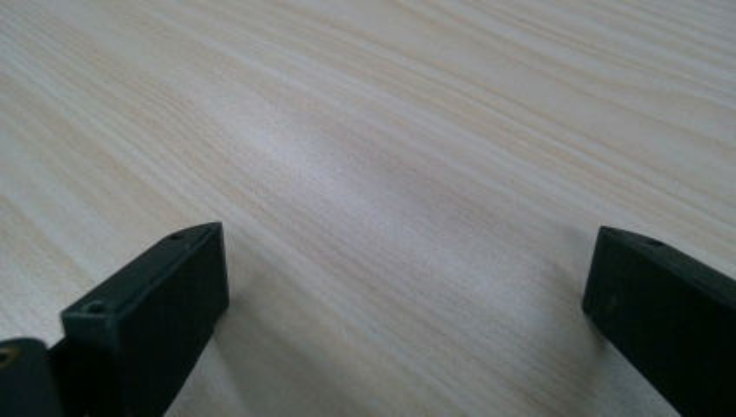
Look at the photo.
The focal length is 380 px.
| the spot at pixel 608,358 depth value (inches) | 3.7 |
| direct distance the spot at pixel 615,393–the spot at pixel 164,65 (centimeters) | 17.6 |
